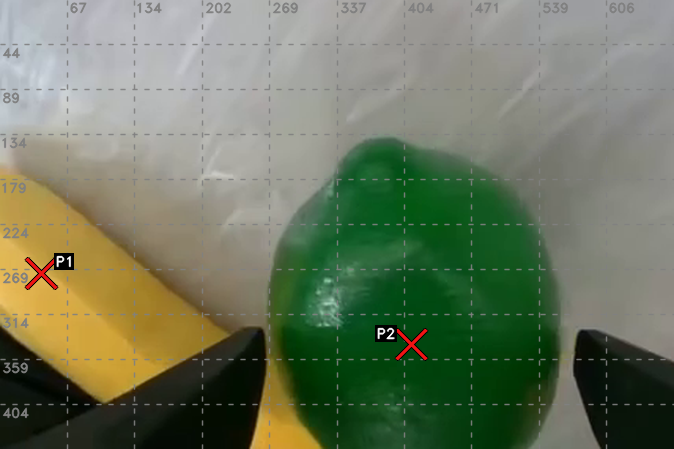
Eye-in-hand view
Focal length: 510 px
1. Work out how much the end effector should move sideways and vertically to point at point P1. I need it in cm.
Left: 10 centimetres; up: 1 centimetre.
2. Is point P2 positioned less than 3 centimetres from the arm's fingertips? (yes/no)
Yes.
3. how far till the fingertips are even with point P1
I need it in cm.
About 3 centimetres.
